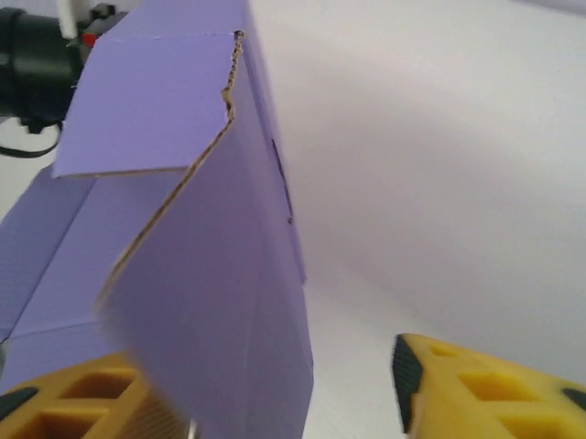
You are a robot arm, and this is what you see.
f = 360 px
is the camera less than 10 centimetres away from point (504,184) nope
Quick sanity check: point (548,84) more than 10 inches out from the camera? yep
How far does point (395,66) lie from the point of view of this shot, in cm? Around 46.0 centimetres.
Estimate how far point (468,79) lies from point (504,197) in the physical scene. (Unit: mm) Roughly 172 millimetres.
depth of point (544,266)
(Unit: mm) Close to 294 millimetres.
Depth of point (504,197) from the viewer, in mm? Close to 334 millimetres.
